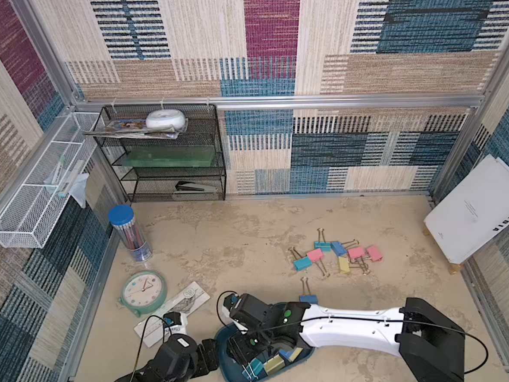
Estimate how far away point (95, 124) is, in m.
0.888
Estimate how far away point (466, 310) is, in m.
0.943
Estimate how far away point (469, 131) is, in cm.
103.4
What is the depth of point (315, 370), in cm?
84.4
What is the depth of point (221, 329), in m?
0.850
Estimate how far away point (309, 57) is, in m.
0.875
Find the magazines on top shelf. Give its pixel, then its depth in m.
(156, 125), 0.885 m
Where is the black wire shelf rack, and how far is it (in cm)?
(164, 151), 108.5 cm
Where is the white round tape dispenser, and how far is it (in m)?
(161, 118), 0.914 m
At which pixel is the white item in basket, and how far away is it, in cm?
(77, 190), 79.1 cm
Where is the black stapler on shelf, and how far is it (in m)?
(181, 185), 1.123 m
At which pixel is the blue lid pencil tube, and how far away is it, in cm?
(122, 218), 91.4 cm
